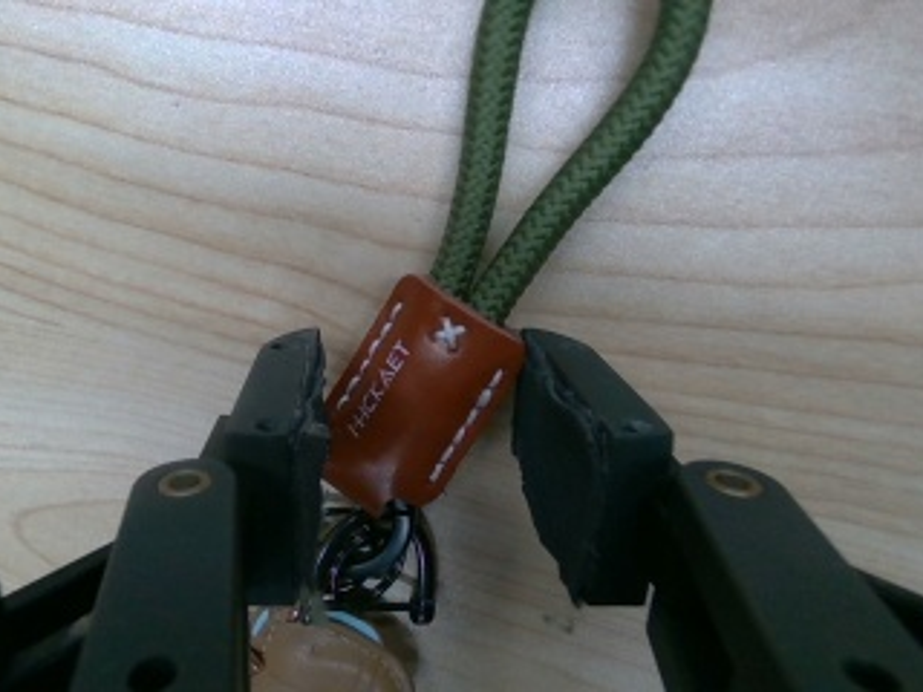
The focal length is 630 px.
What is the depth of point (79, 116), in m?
0.110
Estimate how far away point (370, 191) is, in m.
0.107
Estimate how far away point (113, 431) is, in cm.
12.2
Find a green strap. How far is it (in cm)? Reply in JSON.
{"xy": [624, 128], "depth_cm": 9.4}
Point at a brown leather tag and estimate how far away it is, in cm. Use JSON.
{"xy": [419, 390], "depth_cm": 8.6}
